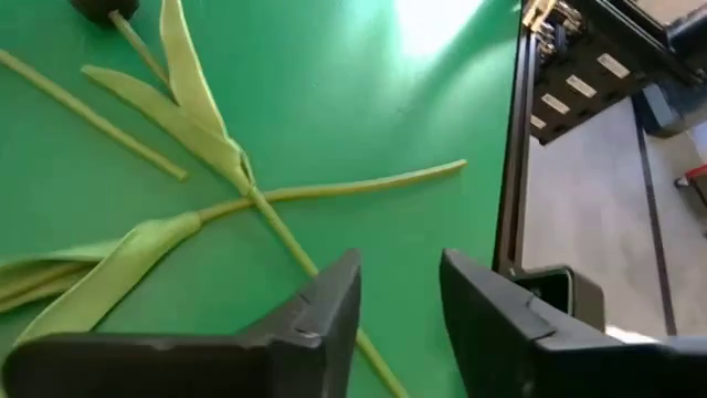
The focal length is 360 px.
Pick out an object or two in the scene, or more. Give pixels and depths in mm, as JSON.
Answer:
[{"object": "stem", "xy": [289, 240], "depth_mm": 172}]

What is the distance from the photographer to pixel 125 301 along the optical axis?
138 mm

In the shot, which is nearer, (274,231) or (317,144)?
(274,231)

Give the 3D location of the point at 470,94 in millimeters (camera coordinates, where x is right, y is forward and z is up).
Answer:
(89, 280, 85)

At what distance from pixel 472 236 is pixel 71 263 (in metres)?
0.203

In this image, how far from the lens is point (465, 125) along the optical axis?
26.4cm

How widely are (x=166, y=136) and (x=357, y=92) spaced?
0.117 metres

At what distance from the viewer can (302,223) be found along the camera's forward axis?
18.0cm

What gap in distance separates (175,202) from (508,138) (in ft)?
0.803

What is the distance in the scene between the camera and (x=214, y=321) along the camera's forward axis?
5.81 inches

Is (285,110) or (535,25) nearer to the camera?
(285,110)

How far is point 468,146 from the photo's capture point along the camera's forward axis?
10.15 inches

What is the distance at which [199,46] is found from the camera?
192 millimetres

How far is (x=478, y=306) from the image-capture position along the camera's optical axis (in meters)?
0.079

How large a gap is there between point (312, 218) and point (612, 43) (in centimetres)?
52.0

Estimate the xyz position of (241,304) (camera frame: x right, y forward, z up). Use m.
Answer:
(-0.050, 0.154, -0.044)

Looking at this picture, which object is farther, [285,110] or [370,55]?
[370,55]

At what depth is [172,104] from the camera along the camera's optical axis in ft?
0.553
